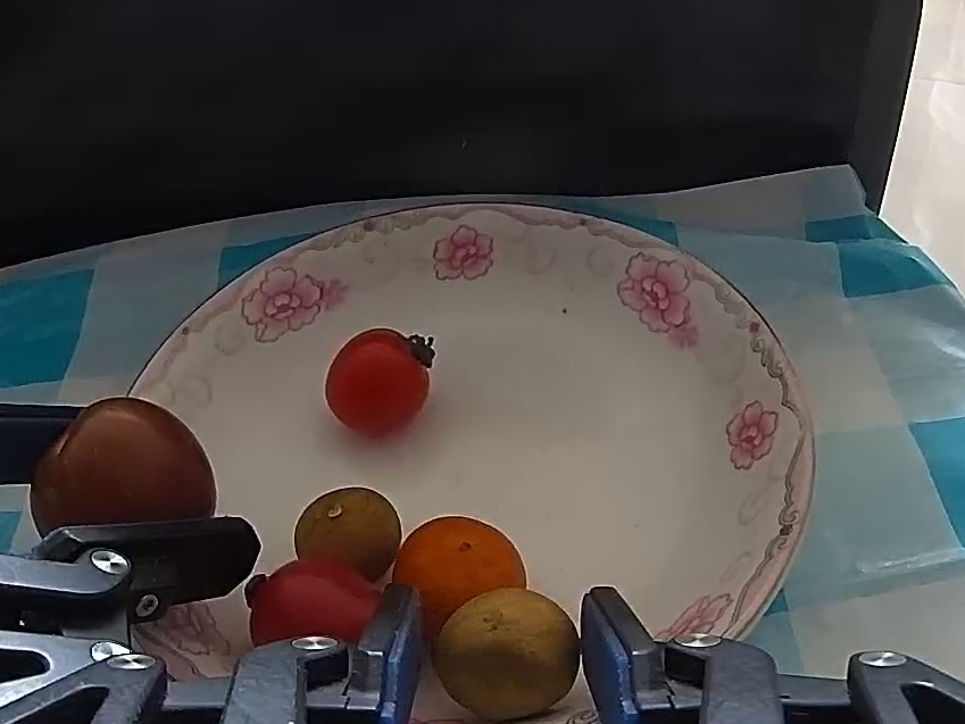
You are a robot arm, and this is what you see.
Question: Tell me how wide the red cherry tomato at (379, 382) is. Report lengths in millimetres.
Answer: 29 millimetres

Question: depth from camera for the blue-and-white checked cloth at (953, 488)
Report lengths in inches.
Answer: 8.6 inches

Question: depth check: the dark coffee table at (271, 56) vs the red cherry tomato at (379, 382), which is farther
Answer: the dark coffee table

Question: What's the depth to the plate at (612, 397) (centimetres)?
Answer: 24.0 centimetres

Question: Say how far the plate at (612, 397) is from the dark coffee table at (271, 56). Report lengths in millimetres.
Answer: 167 millimetres

